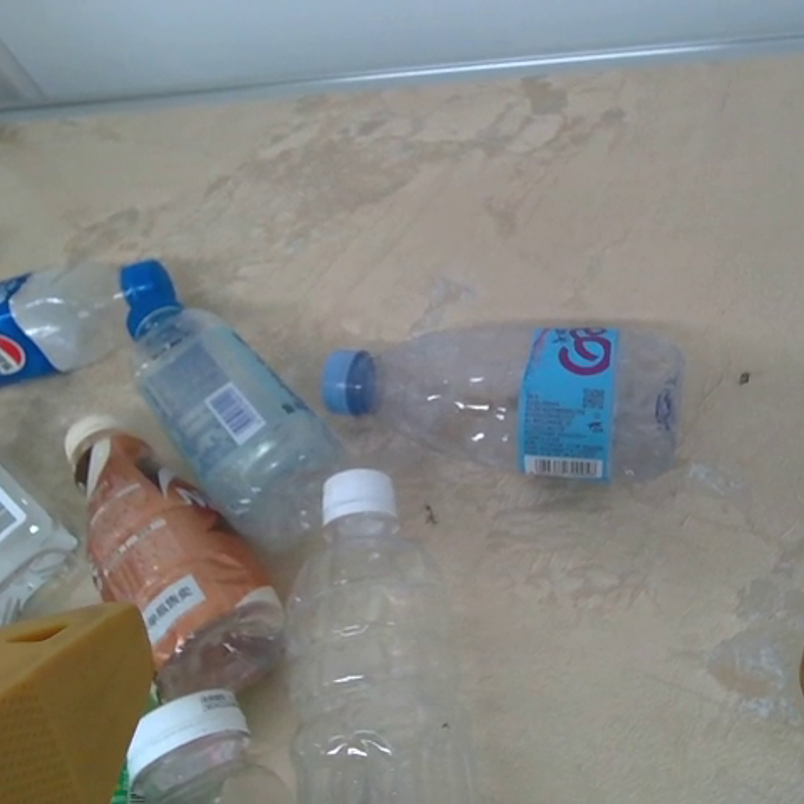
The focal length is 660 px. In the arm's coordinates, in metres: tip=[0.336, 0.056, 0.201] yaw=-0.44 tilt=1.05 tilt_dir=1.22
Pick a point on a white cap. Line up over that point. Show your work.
White cap: at (357, 489)
Spot straight below the gripper: (555, 750)
Offset right in the picture ≈ -0.072 m
Offset up in the picture ≈ 0.092 m
Picture right, in the arm's axes = (cos(yaw), sin(yaw)) = (cos(-0.44), sin(-0.44)) = (0.905, -0.426)
Picture up, in the arm's axes = (-sin(yaw), cos(yaw)) = (0.426, 0.905)
Move = offset right · picture right + offset up · picture up = -0.072 · (0.905, -0.426) + 0.092 · (0.426, 0.905) = (-0.026, 0.114) m
New position = tip + move = (0.336, 0.056) + (-0.026, 0.114) = (0.310, 0.170) m
Distance to move = √((-0.026)² + 0.114²) = 0.117 m
Already lined up (within 0.02 m)? 0.117 ≥ 0.02, so no
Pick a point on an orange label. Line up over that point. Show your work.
Orange label: at (166, 553)
Spot straight below the gripper: (555, 750)
Offset right in the picture ≈ -0.143 m
Offset up in the picture ≈ 0.064 m
Picture right, in the arm's axes = (cos(yaw), sin(yaw)) = (cos(-0.44), sin(-0.44)) = (0.905, -0.426)
Picture up, in the arm's axes = (-sin(yaw), cos(yaw)) = (0.426, 0.905)
Move = offset right · picture right + offset up · picture up = -0.143 · (0.905, -0.426) + 0.064 · (0.426, 0.905) = (-0.102, 0.119) m
New position = tip + move = (0.336, 0.056) + (-0.102, 0.119) = (0.234, 0.175) m
Distance to move = √((-0.102)² + 0.119²) = 0.157 m
Already lined up (within 0.02 m)? 0.157 ≥ 0.02, so no
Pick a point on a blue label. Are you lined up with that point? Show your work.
Blue label: at (568, 381)
Spot straight below the gripper: (555, 750)
Offset right in the picture ≈ 0.016 m
Offset up in the picture ≈ 0.129 m
Picture right, in the arm's axes = (cos(yaw), sin(yaw)) = (cos(-0.44), sin(-0.44)) = (0.905, -0.426)
Picture up, in the arm's axes = (-sin(yaw), cos(yaw)) = (0.426, 0.905)
Move = offset right · picture right + offset up · picture up = 0.016 · (0.905, -0.426) + 0.129 · (0.426, 0.905) = (0.069, 0.110) m
New position = tip + move = (0.336, 0.056) + (0.069, 0.110) = (0.405, 0.166) m
Distance to move = √(0.069² + 0.110²) = 0.130 m
Lined up (within 0.02 m)? 0.130 ≥ 0.02, so no
